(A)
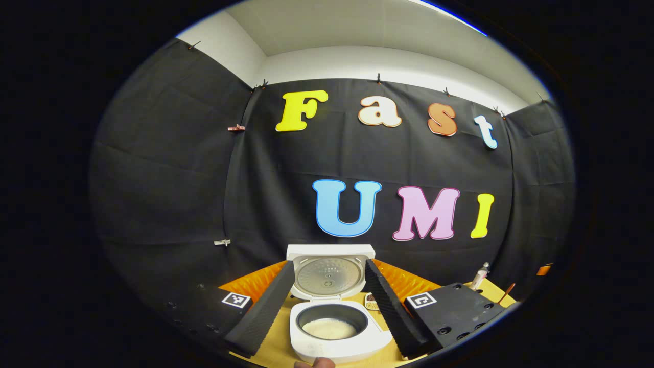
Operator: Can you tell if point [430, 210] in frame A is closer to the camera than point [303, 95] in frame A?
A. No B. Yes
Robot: B.
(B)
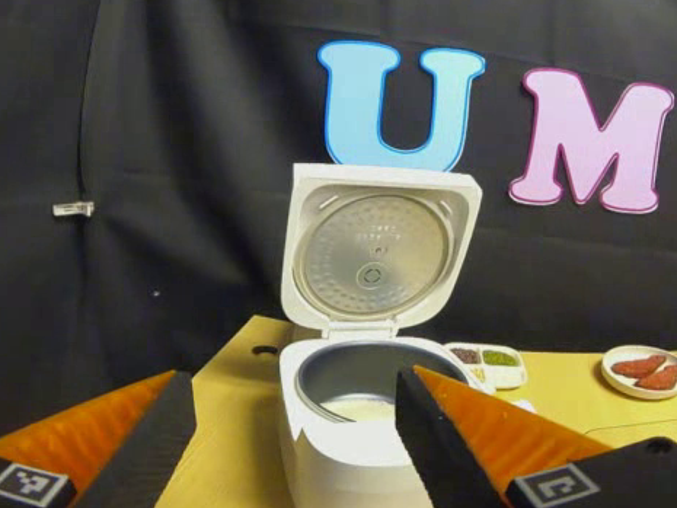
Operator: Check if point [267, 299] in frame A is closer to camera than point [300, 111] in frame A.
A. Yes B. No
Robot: A.
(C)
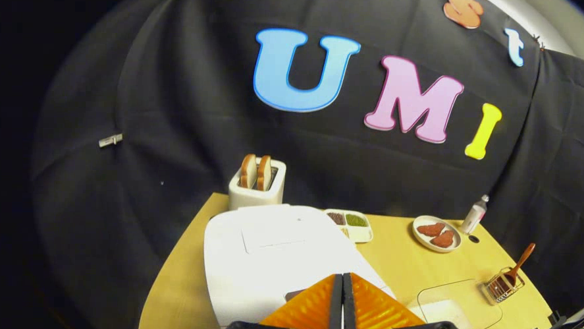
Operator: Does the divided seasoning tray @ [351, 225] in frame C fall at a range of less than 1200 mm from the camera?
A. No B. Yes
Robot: B.
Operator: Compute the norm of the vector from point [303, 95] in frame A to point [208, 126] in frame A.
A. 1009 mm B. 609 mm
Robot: B.
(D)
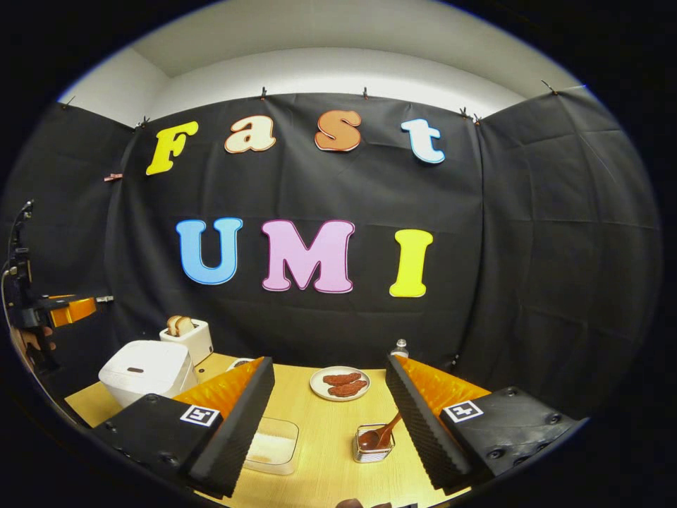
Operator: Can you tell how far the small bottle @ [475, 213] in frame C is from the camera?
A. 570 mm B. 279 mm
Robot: A.
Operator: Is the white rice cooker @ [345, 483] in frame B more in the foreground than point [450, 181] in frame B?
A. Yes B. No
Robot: A.
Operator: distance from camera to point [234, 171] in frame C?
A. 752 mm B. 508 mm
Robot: A.
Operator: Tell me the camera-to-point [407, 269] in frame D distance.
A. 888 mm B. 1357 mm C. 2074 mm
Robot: A.
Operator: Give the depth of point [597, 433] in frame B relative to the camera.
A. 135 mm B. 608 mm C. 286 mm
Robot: B.
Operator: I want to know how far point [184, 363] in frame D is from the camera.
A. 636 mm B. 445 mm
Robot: B.
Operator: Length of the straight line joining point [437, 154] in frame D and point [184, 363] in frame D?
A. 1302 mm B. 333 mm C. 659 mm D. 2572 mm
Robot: A.
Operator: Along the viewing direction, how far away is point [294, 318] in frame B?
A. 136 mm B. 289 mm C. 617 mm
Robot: C.
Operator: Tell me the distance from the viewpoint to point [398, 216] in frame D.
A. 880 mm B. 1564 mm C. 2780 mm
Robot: A.
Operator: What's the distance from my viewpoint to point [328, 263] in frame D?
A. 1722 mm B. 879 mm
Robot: B.
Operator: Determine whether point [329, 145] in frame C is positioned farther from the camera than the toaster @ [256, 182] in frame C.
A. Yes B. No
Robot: A.
